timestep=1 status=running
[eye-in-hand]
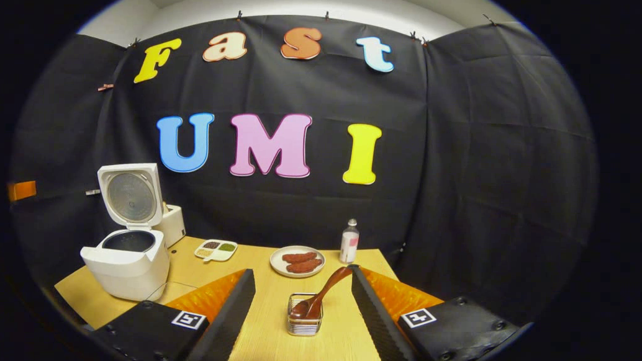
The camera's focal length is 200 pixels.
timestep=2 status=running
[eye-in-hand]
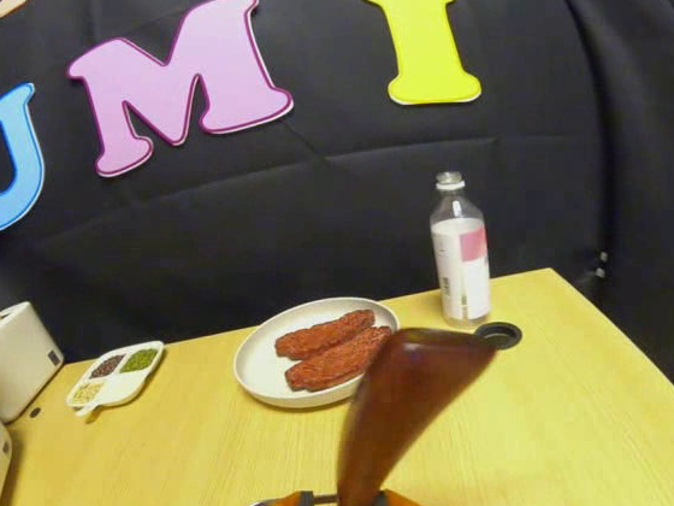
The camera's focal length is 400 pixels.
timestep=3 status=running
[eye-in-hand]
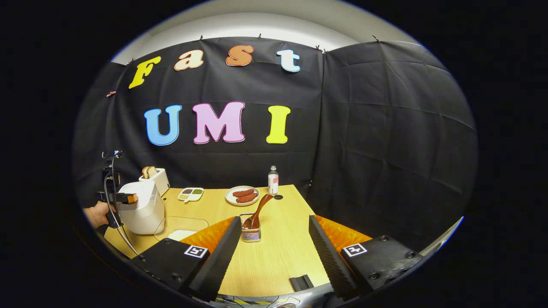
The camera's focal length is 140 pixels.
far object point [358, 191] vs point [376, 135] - Point [358, 191].
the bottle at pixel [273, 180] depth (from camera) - 750 mm.
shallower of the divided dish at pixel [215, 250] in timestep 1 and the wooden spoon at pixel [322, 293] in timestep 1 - The wooden spoon.
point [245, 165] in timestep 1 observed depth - 833 mm.
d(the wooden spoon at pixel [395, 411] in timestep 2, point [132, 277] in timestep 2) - 687 mm.
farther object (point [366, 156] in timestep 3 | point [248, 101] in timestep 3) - Point [248, 101] in timestep 3.
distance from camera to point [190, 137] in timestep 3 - 807 mm.
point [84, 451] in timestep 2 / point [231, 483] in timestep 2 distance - 240 mm.
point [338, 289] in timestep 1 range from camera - 525 mm.
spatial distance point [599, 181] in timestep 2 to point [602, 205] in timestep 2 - 55 mm.
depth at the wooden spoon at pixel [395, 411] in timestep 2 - 84 mm.
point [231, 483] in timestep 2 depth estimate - 267 mm.
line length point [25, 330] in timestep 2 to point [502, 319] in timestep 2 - 795 mm.
